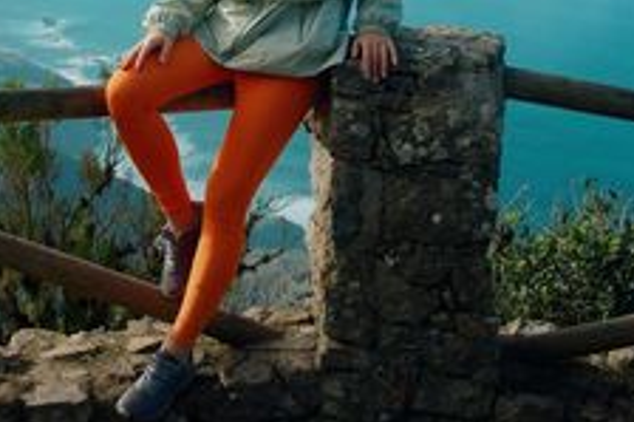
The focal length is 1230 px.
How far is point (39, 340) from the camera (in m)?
4.074
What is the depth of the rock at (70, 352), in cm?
396.3
